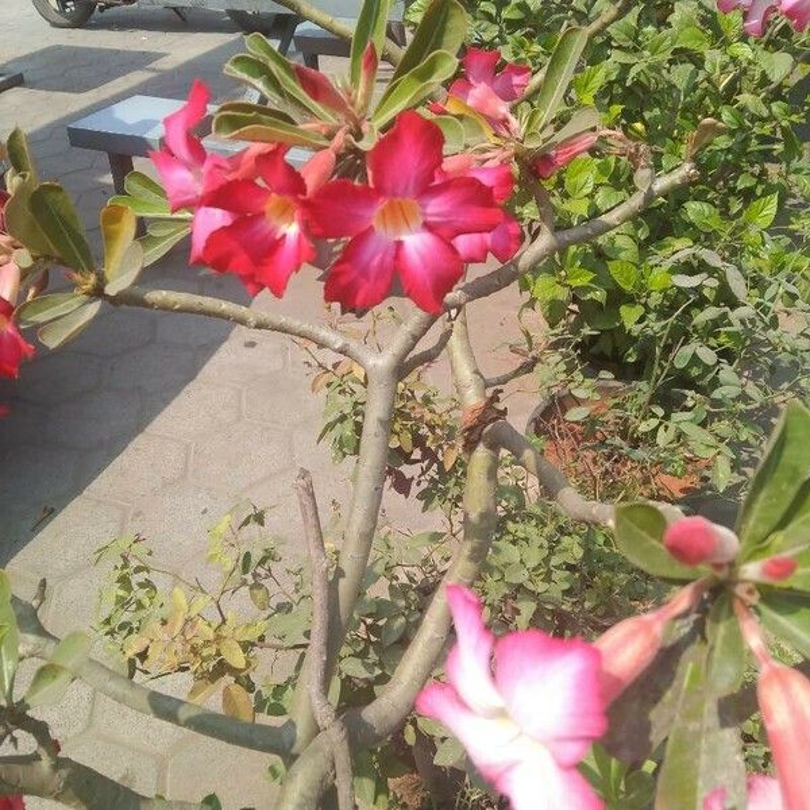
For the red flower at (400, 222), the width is 6.7 cm.
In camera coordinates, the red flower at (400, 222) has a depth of 45.6 cm.
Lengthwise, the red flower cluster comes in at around 12.1 cm.
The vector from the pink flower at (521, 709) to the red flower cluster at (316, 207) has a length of 17.2 cm.
